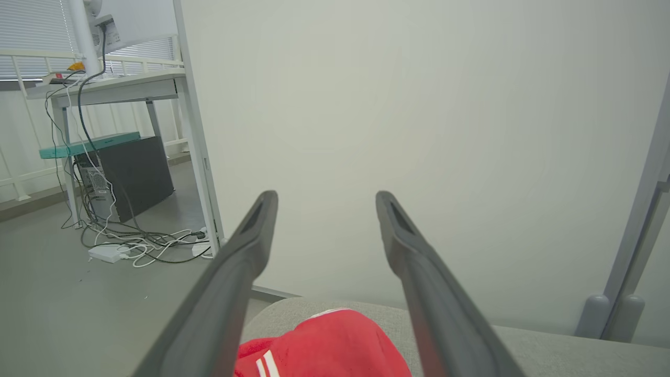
What depth does the camera see the garment at [324, 345] at in m? Leave out the unit. -> 0.212
For the dark computer tower at [131, 173] and the power strip at [109, 253], which is farther from the camera? -> dark computer tower
So which is further, point [122, 190] or point [383, 295]? -> point [122, 190]
So which is further, point [320, 332] or point [432, 284]? -> point [320, 332]
Camera distance of point [487, 229] in m? Leave out the unit. -> 0.535
how far between point [280, 323] and the power strip at [109, 253]
Give it in m. Leave out the unit. -> 1.289
Determine whether point [248, 191] is located at a distance greater than 2 m from the camera. -> No.
